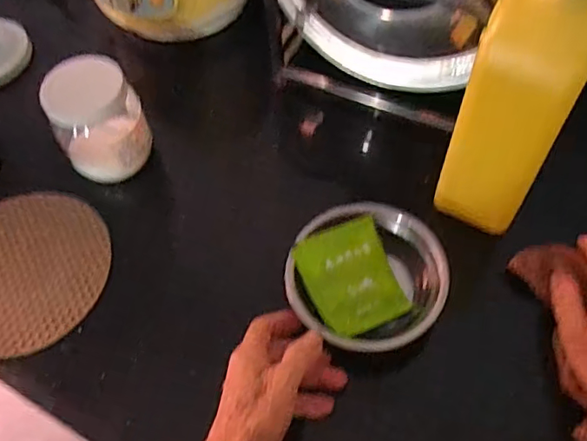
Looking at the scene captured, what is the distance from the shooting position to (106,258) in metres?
0.502

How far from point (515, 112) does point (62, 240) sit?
406mm

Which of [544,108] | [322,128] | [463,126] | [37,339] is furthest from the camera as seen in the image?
[322,128]

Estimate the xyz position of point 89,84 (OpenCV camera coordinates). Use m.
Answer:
(-0.181, -0.120, 0.483)

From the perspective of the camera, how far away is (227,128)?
69.0 centimetres

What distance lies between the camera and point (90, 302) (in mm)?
483

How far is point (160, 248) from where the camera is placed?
2.329 feet

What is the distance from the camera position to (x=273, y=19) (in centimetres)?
53.7

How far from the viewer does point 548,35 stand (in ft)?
1.113

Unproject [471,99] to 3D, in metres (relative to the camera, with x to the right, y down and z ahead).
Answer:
(0.127, -0.086, 0.388)

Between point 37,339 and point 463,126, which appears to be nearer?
point 463,126

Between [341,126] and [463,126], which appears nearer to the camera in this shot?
[463,126]

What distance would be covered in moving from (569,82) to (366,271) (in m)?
0.206

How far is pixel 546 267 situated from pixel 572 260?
2.1 centimetres

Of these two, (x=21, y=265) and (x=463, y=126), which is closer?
(x=463, y=126)

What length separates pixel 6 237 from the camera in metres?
0.520

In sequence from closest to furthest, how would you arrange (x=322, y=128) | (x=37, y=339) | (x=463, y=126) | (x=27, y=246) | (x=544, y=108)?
(x=544, y=108)
(x=463, y=126)
(x=37, y=339)
(x=27, y=246)
(x=322, y=128)

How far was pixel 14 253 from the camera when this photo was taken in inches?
20.12

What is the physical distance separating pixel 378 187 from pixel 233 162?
199 millimetres

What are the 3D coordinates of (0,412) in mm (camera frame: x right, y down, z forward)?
(-641, 421, 1193)

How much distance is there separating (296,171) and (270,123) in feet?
0.246

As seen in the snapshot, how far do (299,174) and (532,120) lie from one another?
404 mm

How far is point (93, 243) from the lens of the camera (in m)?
0.508
